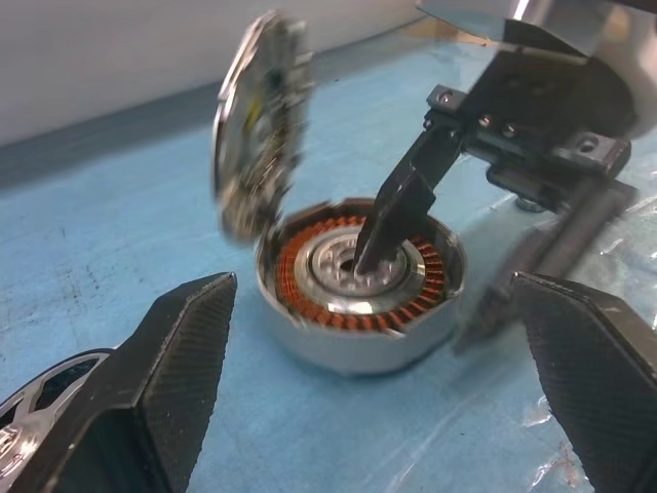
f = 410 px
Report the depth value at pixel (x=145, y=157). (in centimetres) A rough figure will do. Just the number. 39
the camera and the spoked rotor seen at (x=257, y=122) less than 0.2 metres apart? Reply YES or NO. YES.
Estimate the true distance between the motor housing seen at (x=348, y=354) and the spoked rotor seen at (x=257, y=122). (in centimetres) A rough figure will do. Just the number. 9
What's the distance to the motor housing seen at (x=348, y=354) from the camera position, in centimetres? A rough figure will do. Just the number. 16
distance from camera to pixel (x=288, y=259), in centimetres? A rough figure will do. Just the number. 19
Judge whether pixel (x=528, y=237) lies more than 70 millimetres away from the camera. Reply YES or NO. YES.
